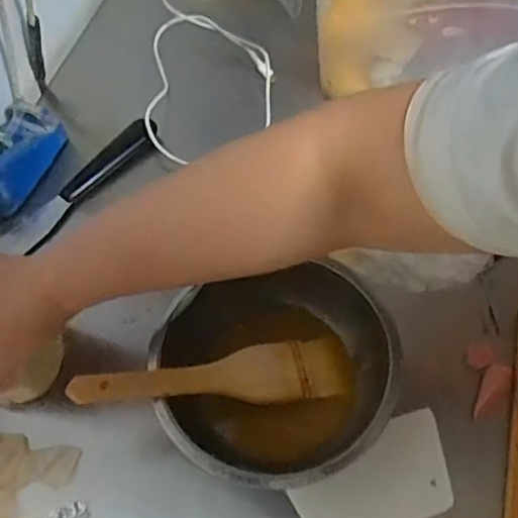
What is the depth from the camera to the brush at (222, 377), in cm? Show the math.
Opposite edges: (68, 399), (352, 365)
Actual size across the view ≈ 21.5 cm
Apparent size = sqrt((352 - 68)^2 + (399 - 365)^2) = 286 px
Focal length ≈ 610 px
Distance from the camera = focal length * actual size / apparent size = 610 * 21.5 / 286 = 45.9 cm
